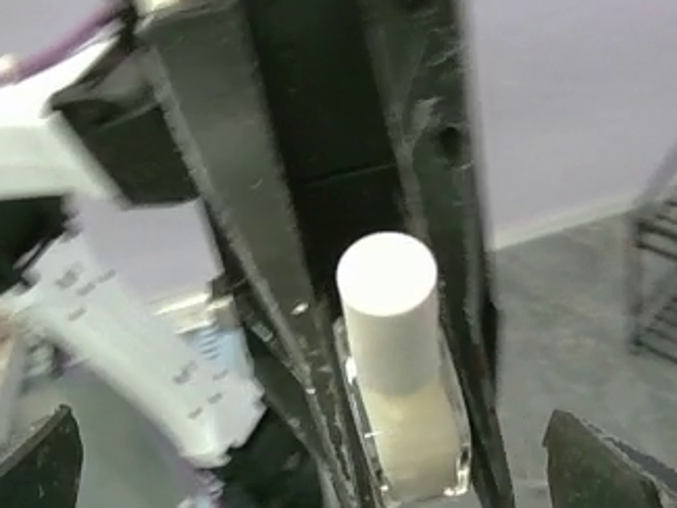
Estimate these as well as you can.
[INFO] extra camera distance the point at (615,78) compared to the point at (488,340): 623 mm
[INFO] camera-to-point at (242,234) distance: 177 mm
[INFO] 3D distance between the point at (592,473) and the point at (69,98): 268 mm
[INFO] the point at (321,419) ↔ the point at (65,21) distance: 631 mm
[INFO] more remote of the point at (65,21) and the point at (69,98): The point at (65,21)
